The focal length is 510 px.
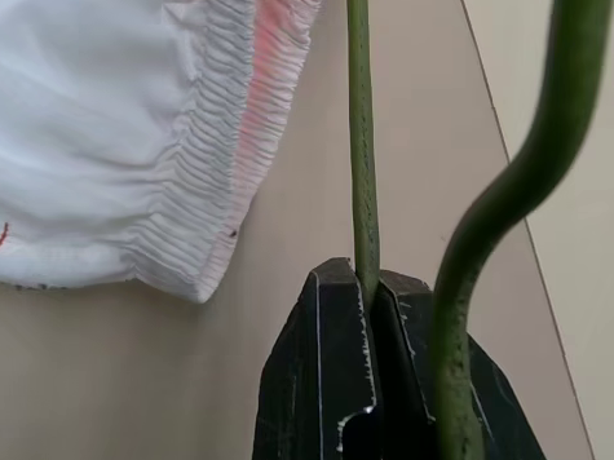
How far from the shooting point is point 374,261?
85 mm

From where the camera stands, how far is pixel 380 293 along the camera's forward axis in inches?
3.08

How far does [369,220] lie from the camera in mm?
88

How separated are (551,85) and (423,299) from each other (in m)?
0.034

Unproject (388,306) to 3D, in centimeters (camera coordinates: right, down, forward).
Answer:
(1.2, 1.1, 7.3)

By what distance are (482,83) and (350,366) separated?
23.2 cm

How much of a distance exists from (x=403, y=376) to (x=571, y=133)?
3.4cm

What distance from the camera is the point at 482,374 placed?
62 mm

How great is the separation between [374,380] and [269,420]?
0.046 ft

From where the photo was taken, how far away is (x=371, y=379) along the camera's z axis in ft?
0.199

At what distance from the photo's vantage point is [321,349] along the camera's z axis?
2.53 inches

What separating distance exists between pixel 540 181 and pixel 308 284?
39 millimetres

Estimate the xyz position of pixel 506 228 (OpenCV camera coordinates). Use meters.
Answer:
(0.022, 0.000, 0.057)

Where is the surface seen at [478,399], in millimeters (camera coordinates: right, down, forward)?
(20, 20, 59)

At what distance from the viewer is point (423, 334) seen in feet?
0.217

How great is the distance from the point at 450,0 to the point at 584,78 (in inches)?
9.26

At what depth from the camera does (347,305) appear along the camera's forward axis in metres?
0.071

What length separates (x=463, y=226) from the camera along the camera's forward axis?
0.057m
